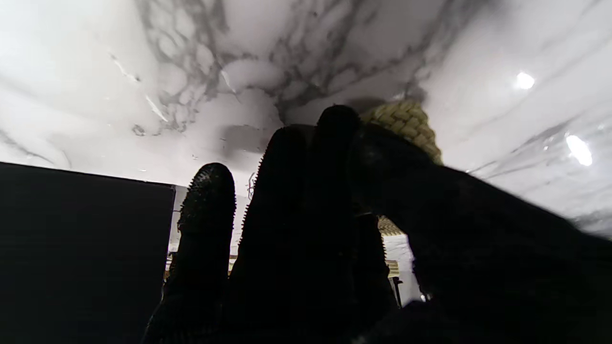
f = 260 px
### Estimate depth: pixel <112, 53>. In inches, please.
3.1 in, roughly.

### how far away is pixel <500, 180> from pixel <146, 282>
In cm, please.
About 25.3 cm.

